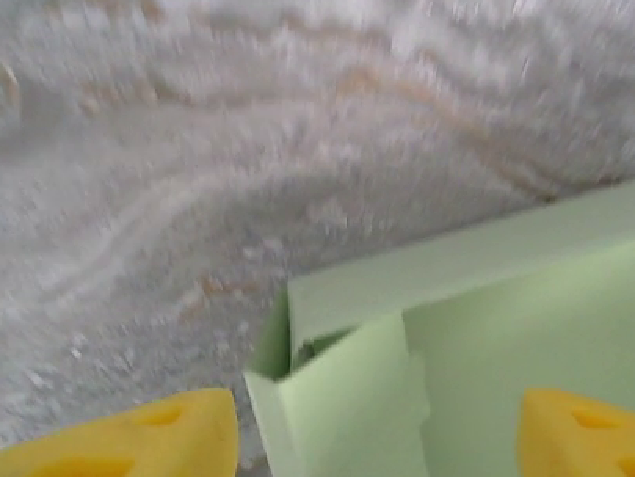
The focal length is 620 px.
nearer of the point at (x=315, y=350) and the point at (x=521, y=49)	the point at (x=315, y=350)
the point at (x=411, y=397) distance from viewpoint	15.0 centimetres
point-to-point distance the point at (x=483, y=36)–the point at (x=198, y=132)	7.6 centimetres
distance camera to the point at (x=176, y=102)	14.6 centimetres
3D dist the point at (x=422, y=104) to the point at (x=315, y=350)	6.9 centimetres
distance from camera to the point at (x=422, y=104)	15.5 centimetres
